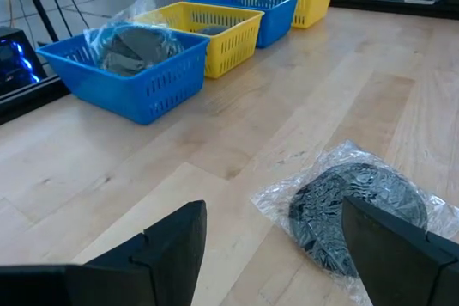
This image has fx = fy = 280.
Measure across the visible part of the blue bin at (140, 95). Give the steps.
Actual size ~ 15.5 cm
Opposite edges: (63, 81), (203, 76)
Apparent size = sqrt((203 - 63)**2 + (81 - 76)**2) = 140 px
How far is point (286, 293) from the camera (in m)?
0.151
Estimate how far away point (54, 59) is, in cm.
27.7
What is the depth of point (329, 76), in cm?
34.4
